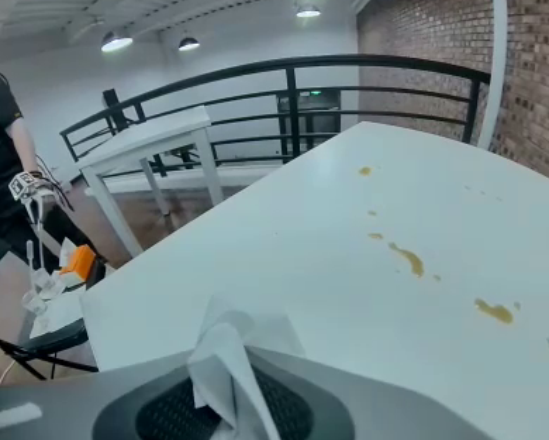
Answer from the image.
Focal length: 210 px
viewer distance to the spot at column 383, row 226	18.1 cm
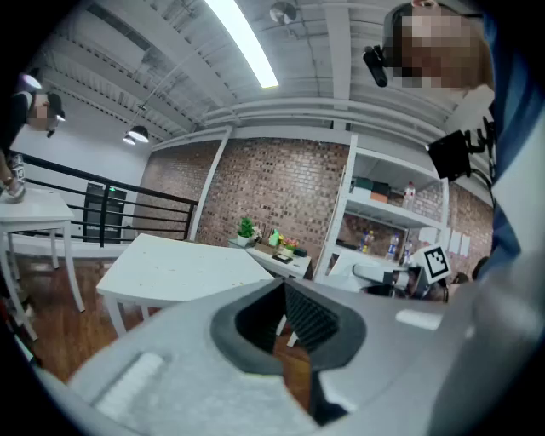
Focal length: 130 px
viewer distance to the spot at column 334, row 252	87.8 cm
